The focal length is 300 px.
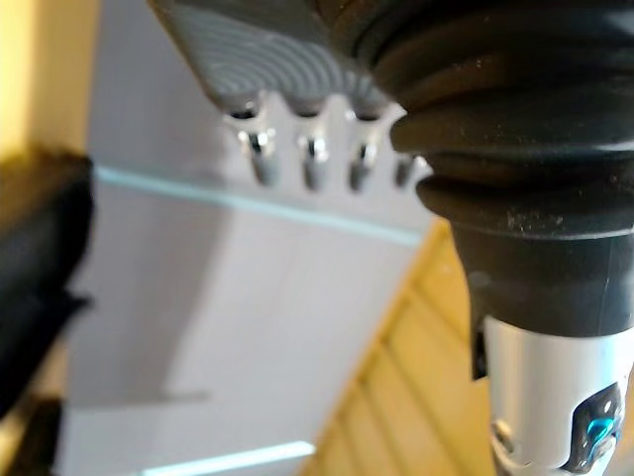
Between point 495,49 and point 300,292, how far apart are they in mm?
968

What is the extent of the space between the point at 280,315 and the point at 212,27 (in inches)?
38.89

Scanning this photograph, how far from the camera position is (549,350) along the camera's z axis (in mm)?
61

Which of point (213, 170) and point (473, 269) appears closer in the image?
point (473, 269)

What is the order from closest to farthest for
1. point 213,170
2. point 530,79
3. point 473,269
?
point 530,79 → point 473,269 → point 213,170

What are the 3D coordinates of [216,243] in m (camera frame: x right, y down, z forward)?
(-0.300, -0.009, 0.820)

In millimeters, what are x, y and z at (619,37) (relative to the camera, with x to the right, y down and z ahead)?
(50, -36, 50)

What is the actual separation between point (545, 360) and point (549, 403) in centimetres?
1.3

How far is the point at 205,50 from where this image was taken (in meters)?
0.086

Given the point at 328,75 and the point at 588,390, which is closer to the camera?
the point at 588,390

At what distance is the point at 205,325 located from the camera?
94.0 centimetres

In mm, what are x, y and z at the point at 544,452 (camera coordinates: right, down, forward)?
(53, 50, 73)

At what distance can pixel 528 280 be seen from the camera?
0.200ft

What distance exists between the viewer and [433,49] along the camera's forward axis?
0.051m

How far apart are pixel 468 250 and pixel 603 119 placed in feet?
0.106

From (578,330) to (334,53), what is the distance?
0.086 m

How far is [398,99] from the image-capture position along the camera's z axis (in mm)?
72

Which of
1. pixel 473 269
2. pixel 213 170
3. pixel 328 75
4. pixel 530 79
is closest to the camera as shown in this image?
pixel 530 79

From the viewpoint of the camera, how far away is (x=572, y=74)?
4.6 cm

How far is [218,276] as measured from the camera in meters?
0.869

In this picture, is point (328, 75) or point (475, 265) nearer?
point (475, 265)

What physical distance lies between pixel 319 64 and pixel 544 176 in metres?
0.072

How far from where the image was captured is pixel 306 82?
0.337ft
